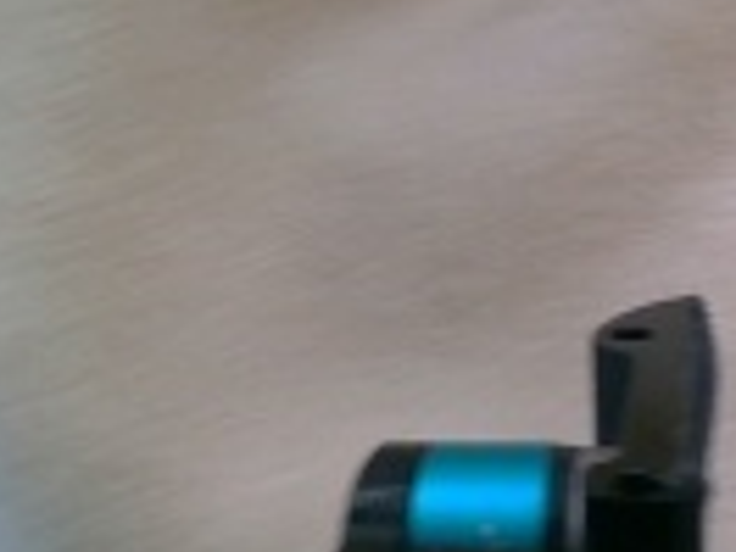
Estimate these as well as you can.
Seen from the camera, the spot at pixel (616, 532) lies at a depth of 7 centimeters.
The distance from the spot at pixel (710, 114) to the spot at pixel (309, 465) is 8 centimeters.
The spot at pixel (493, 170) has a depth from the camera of 17 centimeters.
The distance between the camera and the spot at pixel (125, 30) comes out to 17 centimeters.
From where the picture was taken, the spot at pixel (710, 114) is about 17 centimeters away.
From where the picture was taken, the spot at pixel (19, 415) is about 15 centimeters away.
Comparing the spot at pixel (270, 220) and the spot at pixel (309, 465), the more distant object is the spot at pixel (270, 220).
